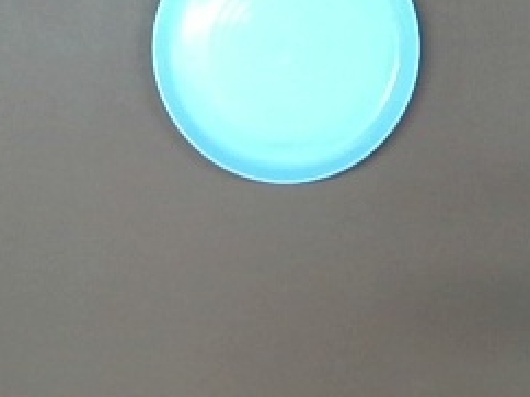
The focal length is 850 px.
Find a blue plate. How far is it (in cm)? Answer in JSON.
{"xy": [283, 20], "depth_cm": 59.7}
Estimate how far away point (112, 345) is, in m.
0.65
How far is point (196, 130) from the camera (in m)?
0.61
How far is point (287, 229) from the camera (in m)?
0.63
